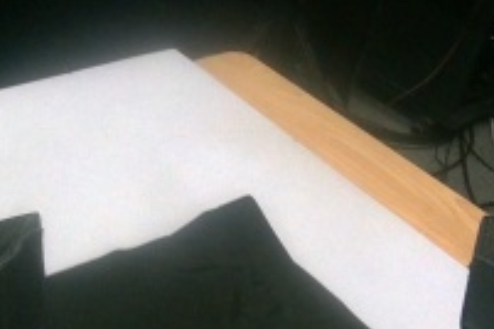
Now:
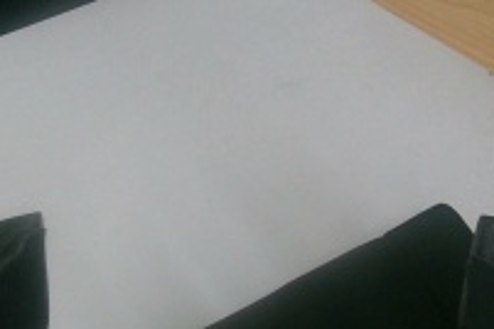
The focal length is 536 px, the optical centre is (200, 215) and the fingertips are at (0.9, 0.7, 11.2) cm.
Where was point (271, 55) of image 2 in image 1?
[169, 120]
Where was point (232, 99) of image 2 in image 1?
[142, 143]
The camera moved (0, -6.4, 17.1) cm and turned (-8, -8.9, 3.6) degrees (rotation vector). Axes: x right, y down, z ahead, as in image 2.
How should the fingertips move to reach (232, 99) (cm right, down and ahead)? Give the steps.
Match in image 1: (142, 143)
Lens distortion: small
Without the rotation = (142, 143) rotated by (8, 8.9, -3.6) degrees = (218, 67)
Parallax in y = 67 − 99 = -32 px
Pixels from centre = 67 − 215 = -148 px
Depth = (focal length × move down − pixels from centre × move ahead) ÷ parallax = (536 × (-6.4) − (-148) × 17.1) ÷ (-32) = (-3430.4 − (-2530.8)) ÷ (-32) = -899.6 ÷ (-32) = 28.1 cm
Right of the camera = (x − centre x) × depth ÷ focal length = (232 − 200) × 28.1 ÷ 536 = 1.7 cm
Down from the camera = (y − centre y) × depth ÷ focal length = (99 − 215) × 28.1 ÷ 536 = -6.1 cm
Offset = (right, down, depth) − fingertips = (1.7, -6.1, 28.1) − (0.9, 0.7, 11.2) = (0.8, -6.8, 16.9) cm
Between the fingers? no
